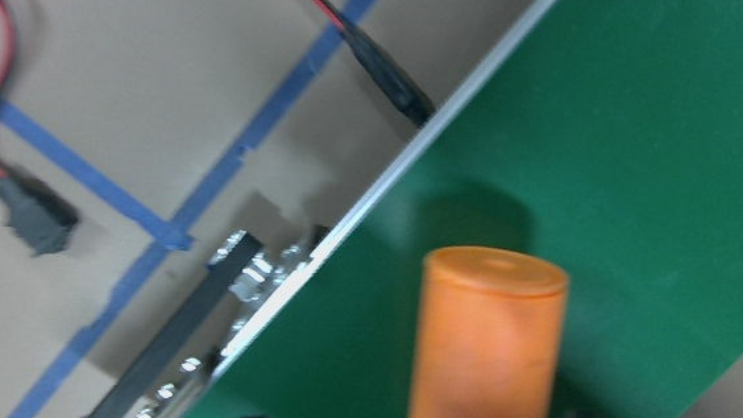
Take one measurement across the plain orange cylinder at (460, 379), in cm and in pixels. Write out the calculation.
Physical size ≈ 4.6 cm
Edge pixels: (412, 374), (551, 389)
Size in pixels = √((551 - 412)² + (389 - 374)²) = 140 px
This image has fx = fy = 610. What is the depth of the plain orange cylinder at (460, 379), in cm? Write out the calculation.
Distance = focal length · physical size / size in pixels = 610 · 4.6 / 140 = 20.0 cm
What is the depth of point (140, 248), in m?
0.29
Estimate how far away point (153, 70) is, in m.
0.27
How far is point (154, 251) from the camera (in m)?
0.29
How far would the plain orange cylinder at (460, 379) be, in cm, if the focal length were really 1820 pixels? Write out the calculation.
Distance = focal length · physical size / size in pixels = 1820 · 4.6 / 140 = 59.8 cm
